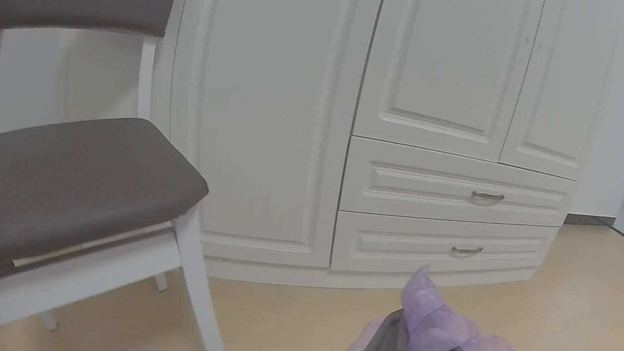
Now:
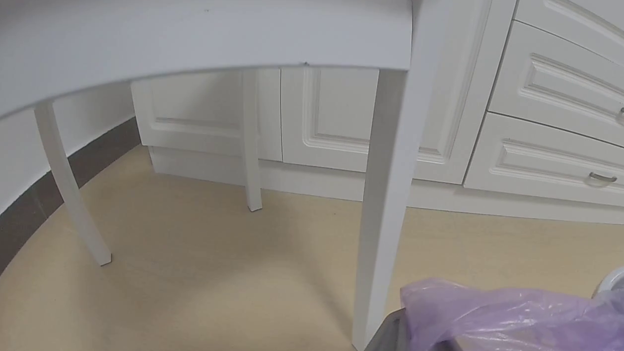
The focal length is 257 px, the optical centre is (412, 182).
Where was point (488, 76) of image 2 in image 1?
[334, 183]
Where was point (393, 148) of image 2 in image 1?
[189, 299]
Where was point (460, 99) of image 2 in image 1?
[313, 203]
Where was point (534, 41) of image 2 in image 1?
[373, 151]
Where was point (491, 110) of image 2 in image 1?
[342, 209]
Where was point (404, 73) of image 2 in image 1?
[180, 267]
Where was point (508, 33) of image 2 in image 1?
[348, 146]
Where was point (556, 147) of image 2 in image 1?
[411, 232]
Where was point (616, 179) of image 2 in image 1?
[483, 249]
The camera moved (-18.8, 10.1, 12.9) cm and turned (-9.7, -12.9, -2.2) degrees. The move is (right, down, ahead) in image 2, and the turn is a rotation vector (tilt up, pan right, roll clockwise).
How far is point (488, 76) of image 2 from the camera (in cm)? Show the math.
In image 1: (334, 183)
Lens distortion: too large to triangulate
Depth ≈ 45.7 cm
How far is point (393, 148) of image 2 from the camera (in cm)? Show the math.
In image 1: (189, 299)
Lens distortion: too large to triangulate
Depth ≈ 15.7 cm
